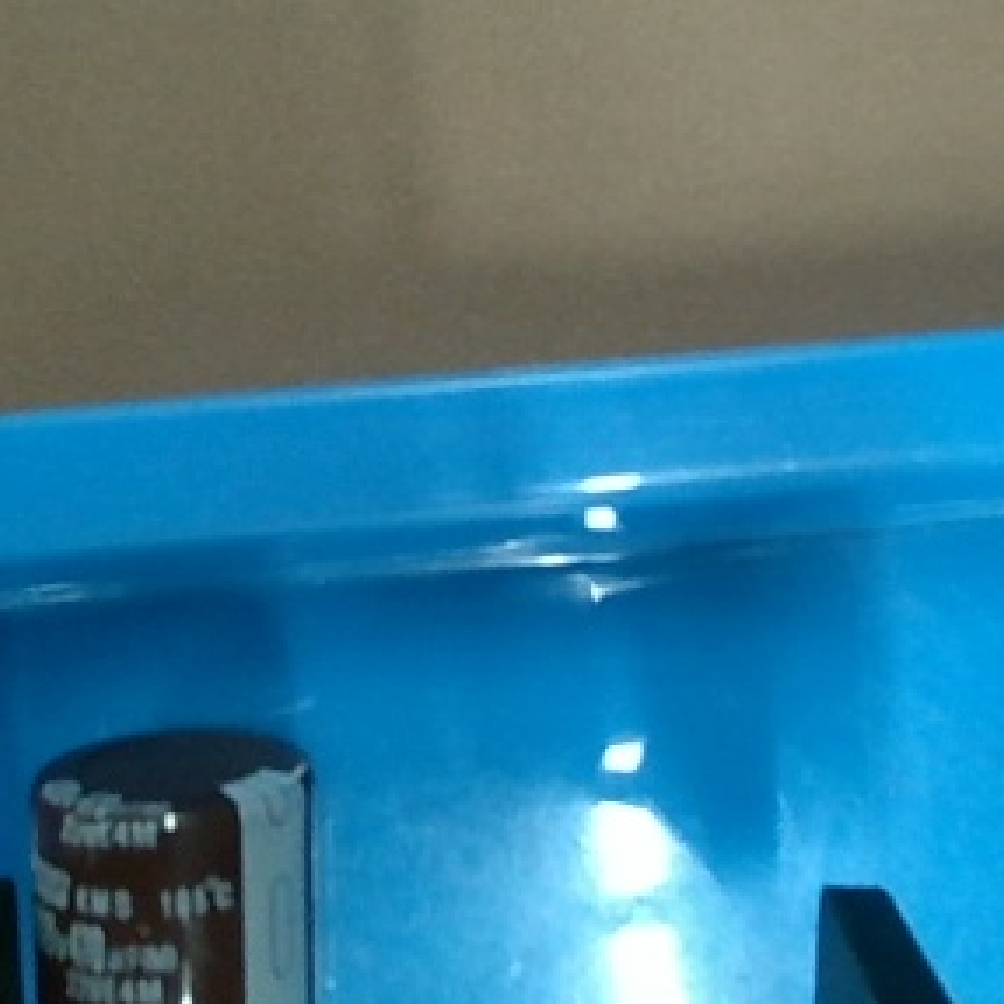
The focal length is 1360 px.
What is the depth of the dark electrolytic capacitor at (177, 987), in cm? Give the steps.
Physical span ≈ 2.7 cm
Edges: (40, 991), (313, 985)
Apparent span = √((313 − 40)² + (991 − 985)²) = 273 px
Depth = focal length × physical span / apparent span = 1360 × 2.7 / 273 = 13.5 cm
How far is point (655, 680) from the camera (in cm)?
16.5
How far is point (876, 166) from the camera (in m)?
0.163
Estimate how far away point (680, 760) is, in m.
0.166
